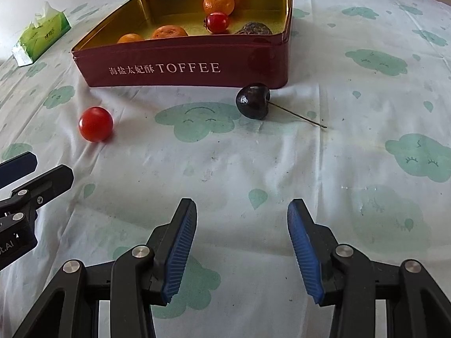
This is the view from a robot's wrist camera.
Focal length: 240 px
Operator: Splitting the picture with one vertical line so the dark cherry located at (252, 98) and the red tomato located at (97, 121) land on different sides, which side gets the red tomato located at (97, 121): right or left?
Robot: left
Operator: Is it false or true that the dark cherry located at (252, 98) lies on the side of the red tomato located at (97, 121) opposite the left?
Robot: true
